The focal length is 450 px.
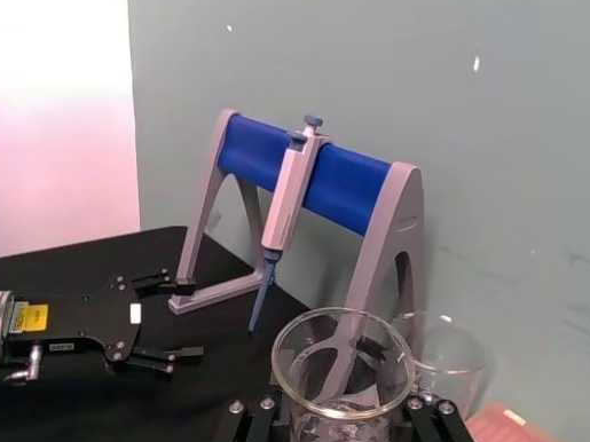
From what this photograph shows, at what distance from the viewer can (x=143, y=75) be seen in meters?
0.978

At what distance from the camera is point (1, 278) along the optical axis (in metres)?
0.673

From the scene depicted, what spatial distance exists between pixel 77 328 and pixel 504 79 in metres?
0.420

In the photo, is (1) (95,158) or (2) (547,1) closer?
(2) (547,1)

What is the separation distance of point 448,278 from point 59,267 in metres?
0.580

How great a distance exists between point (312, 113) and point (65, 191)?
27.36 inches

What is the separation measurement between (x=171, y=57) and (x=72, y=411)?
0.653 m

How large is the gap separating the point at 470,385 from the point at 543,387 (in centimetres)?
8.1

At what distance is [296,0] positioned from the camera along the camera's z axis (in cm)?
57.8

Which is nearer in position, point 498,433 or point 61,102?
point 498,433

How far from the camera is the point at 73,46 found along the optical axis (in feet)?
3.078

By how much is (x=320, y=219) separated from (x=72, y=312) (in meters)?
0.334

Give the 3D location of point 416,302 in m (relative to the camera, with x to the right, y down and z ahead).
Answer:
(0.127, 0.085, 0.463)

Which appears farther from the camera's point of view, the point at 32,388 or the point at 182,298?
the point at 182,298

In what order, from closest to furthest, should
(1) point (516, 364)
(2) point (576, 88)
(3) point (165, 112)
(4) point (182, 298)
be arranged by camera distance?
(2) point (576, 88), (1) point (516, 364), (4) point (182, 298), (3) point (165, 112)

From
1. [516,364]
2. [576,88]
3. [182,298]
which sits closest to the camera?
[576,88]

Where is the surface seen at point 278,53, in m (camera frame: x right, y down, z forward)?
(-0.021, -0.231, 0.623)

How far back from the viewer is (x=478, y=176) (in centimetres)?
42.5

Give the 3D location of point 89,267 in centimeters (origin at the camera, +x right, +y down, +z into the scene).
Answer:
(-32.1, 7.3, 72.1)

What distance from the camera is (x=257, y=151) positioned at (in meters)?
0.525

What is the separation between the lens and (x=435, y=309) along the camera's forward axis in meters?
0.490

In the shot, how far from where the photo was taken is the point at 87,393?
47.4cm

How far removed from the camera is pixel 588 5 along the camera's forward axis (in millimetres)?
329
